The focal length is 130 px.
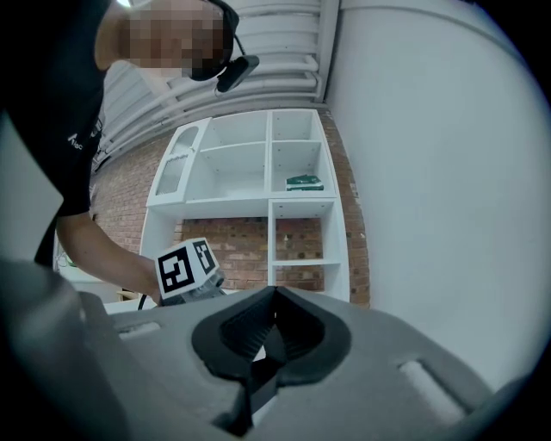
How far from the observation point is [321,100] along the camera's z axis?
49.83 inches

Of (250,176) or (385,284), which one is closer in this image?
(385,284)

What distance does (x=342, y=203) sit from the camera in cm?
87.5

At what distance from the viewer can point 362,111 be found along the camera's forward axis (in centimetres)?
66.3

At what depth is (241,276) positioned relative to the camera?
2.481ft

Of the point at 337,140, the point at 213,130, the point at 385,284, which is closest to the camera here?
the point at 385,284

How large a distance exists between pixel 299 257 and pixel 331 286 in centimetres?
27.5

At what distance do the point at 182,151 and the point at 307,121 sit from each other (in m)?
0.87

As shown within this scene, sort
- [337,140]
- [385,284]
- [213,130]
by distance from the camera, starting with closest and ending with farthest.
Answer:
[385,284] → [213,130] → [337,140]

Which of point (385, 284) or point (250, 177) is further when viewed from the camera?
point (250, 177)

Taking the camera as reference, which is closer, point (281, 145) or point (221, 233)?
point (281, 145)

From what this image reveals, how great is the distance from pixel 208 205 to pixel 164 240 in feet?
1.51

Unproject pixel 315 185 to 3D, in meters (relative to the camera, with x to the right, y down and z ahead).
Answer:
(0.172, -0.146, 0.550)

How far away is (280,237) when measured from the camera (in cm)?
82.2

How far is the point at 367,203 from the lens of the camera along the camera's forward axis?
0.78m

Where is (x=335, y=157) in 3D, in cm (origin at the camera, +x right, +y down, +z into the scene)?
(50.8, -53.1, 100.6)

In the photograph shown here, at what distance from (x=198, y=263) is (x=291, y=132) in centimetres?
105.3

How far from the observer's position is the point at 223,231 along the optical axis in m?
0.85

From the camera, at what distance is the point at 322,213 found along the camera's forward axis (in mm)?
661

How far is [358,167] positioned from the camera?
33.69 inches

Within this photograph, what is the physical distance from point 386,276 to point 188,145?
1425mm

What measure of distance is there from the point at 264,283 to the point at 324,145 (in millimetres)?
846

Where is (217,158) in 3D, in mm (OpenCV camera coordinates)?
(-364, -376, 724)
